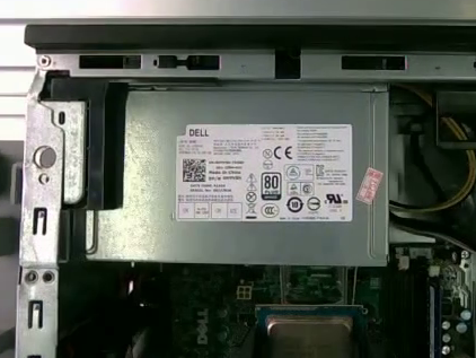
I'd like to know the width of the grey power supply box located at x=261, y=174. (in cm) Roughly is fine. Approximately 8 centimetres.
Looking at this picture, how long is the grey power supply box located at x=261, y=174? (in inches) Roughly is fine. That's around 5 inches.
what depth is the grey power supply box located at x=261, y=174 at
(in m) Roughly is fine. Somewhere near 0.20 metres.
